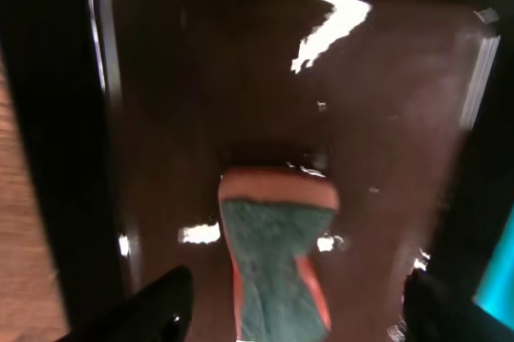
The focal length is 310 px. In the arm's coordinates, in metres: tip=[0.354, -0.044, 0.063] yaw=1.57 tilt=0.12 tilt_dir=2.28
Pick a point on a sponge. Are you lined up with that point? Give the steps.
Sponge: pixel (275, 243)
Spot straight below the gripper: (289, 213)
Error right in the image ≈ -0.006 m
Error up in the image ≈ -0.015 m
Image right, in the arm's axes = (cos(yaw), sin(yaw)) = (cos(1.57), sin(1.57)) = (0.001, 1.000)
Image up, in the arm's axes = (-sin(yaw), cos(yaw)) = (-1.000, 0.001)
Move = error right · image right + error up · image up = -0.006 · (0.001, 1.000) + (-0.015) · (-1.000, 0.001) = (0.015, -0.006) m
Goal = tip + move = (0.354, -0.044) + (0.015, -0.006) = (0.369, -0.050) m
Length of the move = √(0.015² + (-0.006)²) = 0.016 m
Lined up (within 0.02 m)? 0.016 < 0.02, so yes
